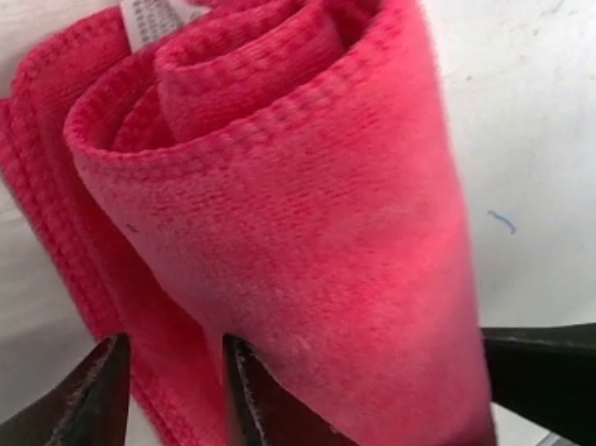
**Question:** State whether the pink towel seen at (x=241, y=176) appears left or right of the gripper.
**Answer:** right

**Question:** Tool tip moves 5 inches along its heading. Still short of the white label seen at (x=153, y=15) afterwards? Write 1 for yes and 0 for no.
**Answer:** 0

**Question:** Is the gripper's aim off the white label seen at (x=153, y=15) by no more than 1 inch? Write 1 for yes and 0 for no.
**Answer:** 0

